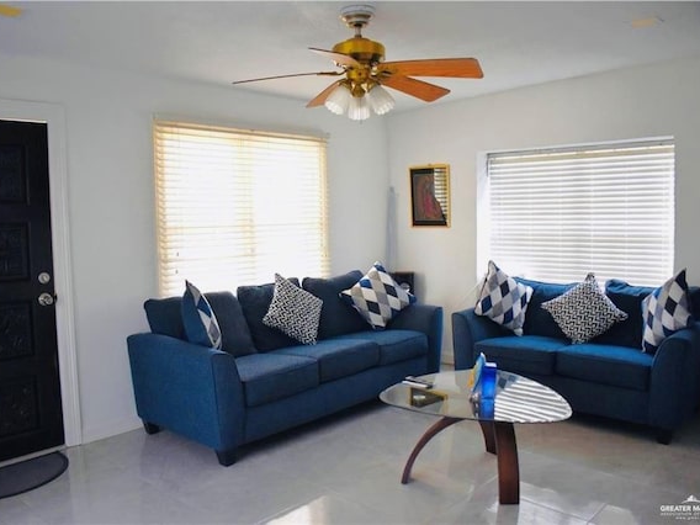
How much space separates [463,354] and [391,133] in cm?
237

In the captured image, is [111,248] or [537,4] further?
[111,248]

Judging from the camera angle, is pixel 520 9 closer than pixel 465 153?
Yes

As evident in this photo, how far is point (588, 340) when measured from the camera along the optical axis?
4.29 m

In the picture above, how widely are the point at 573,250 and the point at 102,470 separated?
3709 mm

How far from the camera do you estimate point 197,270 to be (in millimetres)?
4509

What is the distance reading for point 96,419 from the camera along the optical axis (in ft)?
13.1

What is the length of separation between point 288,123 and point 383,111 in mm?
2049

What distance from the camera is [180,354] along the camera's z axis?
363 cm

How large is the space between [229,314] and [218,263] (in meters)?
0.58

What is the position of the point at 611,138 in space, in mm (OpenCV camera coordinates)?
(1893, -896, 4639)

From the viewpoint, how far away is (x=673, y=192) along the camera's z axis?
14.7 ft

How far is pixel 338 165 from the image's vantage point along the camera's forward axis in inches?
219

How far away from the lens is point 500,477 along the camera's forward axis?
2.96 m

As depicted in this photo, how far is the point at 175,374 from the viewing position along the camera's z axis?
366 cm

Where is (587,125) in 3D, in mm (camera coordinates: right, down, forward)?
(1751, -1015, 4734)

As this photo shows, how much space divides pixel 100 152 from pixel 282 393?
1.90 metres

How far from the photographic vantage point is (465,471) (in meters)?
3.36

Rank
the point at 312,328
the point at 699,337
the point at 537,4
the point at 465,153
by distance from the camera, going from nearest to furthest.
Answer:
1. the point at 537,4
2. the point at 699,337
3. the point at 312,328
4. the point at 465,153

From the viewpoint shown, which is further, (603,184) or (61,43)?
(603,184)

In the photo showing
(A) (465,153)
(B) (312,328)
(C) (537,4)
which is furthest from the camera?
(A) (465,153)

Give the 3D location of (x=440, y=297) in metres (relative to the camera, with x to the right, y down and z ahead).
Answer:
(0.81, 0.32, 5.73)

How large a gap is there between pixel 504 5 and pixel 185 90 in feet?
7.70
